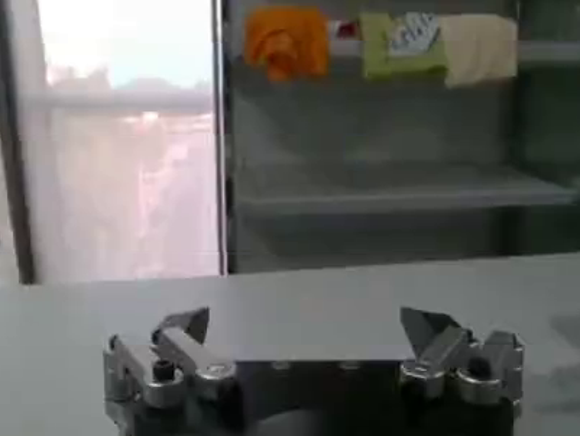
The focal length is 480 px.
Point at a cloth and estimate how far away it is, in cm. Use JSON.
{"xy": [284, 29], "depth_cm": 102.6}
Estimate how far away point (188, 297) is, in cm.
51.5
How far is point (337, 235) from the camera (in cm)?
154.0
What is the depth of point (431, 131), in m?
1.536
